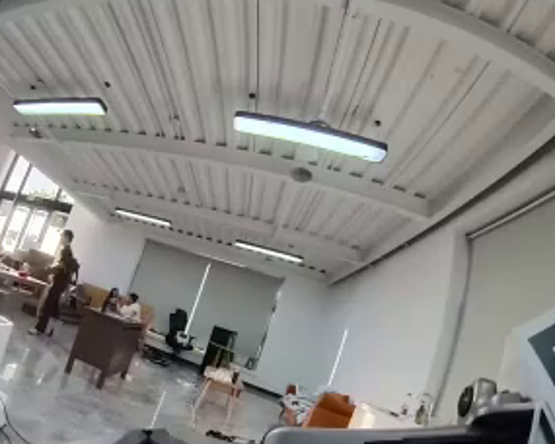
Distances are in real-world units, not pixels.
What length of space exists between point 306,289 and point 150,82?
4.308 meters

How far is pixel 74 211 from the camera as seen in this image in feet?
15.537

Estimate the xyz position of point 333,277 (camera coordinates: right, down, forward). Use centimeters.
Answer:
(106.1, 98.7, 574.3)

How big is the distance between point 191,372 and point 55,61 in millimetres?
5278

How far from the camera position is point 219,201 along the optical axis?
4777mm

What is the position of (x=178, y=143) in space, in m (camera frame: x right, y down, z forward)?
(-1.061, -0.935, 3.291)

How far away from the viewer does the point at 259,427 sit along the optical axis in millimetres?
3182

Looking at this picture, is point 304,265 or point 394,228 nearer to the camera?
point 394,228

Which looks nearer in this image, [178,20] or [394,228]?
[178,20]

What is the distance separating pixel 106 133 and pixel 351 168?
2839 mm

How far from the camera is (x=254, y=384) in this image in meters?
4.844

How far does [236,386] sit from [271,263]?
2730 mm

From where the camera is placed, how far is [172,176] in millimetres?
4240

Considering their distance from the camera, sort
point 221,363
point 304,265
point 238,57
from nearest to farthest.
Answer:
1. point 238,57
2. point 221,363
3. point 304,265

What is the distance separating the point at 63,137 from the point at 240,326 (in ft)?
13.876

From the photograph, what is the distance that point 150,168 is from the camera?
13.452 ft

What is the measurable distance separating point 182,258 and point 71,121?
311.5 cm

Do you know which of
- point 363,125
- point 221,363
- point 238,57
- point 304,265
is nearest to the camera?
point 238,57

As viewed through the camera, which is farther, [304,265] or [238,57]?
[304,265]

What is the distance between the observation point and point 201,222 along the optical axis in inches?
206.75

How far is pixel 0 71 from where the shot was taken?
2.212m

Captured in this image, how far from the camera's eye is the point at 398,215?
390.5 centimetres

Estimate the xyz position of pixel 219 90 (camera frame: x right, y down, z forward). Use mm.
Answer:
(-437, -1162, 2588)
